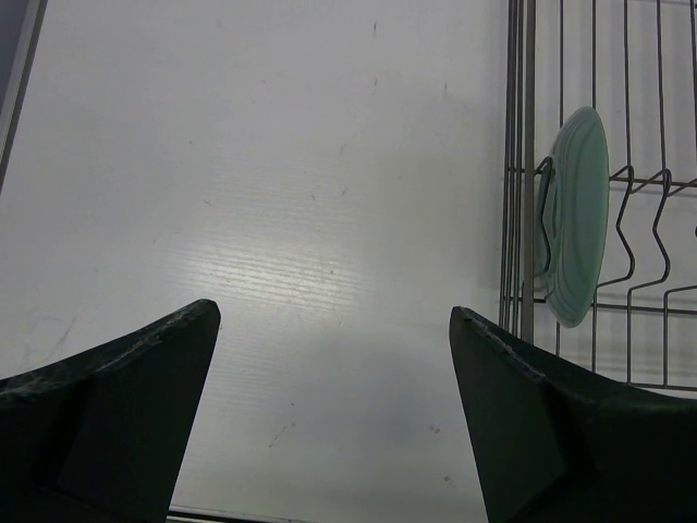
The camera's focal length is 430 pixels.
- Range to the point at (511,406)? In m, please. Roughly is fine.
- 0.09 m
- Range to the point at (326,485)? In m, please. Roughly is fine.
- 0.34 m
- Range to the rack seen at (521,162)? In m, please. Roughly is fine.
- 0.37 m
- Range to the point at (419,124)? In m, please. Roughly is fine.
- 0.38 m
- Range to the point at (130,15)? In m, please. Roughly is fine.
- 0.38 m
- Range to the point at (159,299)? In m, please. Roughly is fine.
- 0.35 m
